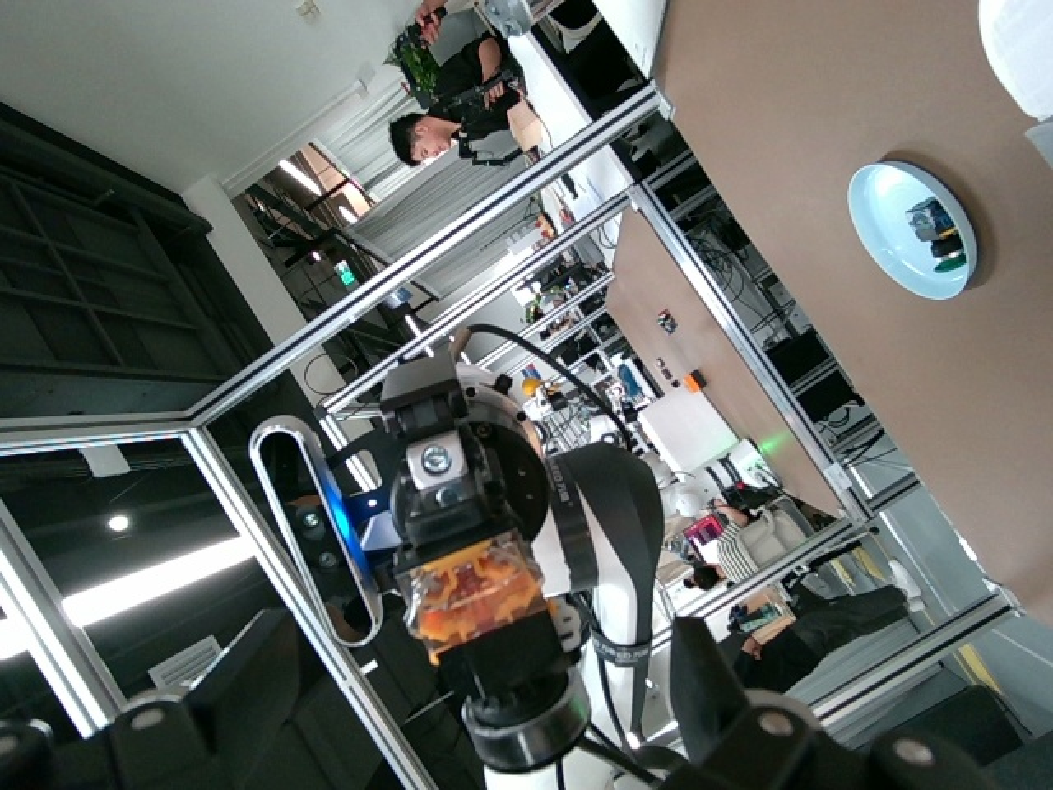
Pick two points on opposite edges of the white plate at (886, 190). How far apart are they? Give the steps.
True size ≈ 17.8 cm
Edges: (863, 168), (964, 286)
Size in pixels = √((964 − 863)² + (286 − 168)²) = 155 px
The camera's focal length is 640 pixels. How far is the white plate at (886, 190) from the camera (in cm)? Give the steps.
Depth = focal length × true size ÷ size in pixels = 640 × 17.8 ÷ 155 = 73.5 cm
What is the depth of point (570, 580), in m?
0.453
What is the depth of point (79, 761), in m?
0.102
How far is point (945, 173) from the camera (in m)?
0.653
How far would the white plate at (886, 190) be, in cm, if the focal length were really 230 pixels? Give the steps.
Depth = focal length × true size ÷ size in pixels = 230 × 17.8 ÷ 155 = 26.4 cm
